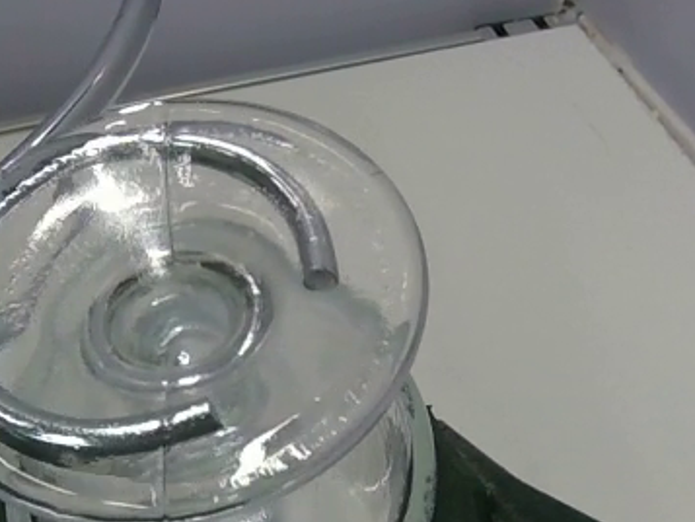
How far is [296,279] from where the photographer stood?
103 millimetres

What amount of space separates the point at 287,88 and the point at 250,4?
0.226 ft

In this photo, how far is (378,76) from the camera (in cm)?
49.7

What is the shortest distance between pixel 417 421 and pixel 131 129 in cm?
6.3

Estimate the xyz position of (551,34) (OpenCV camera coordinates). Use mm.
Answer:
(130, -145, 526)

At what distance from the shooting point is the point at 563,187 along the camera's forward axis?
0.432 meters

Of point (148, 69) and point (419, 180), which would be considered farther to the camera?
point (148, 69)

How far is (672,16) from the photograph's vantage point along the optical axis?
0.479m

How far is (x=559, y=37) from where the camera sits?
1.714ft

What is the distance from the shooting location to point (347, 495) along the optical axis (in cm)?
11.0

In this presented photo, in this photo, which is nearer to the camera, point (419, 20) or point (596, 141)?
point (596, 141)

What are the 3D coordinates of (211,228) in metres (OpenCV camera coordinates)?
(-0.020, -0.005, 0.110)

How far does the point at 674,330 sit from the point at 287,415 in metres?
0.320

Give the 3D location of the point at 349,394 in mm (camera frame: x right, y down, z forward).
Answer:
(0, 16, 93)

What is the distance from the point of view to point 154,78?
52.6 cm

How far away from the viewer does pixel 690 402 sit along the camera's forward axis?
345 mm

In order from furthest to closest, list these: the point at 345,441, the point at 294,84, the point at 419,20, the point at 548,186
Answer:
the point at 419,20
the point at 294,84
the point at 548,186
the point at 345,441

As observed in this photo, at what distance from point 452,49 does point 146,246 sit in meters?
0.440

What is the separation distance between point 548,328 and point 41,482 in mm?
312

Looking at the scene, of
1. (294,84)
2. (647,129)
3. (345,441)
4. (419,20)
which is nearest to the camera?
(345,441)

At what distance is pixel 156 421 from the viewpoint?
91 mm

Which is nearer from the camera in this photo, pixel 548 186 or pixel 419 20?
pixel 548 186

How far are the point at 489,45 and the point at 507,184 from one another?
5.01 inches
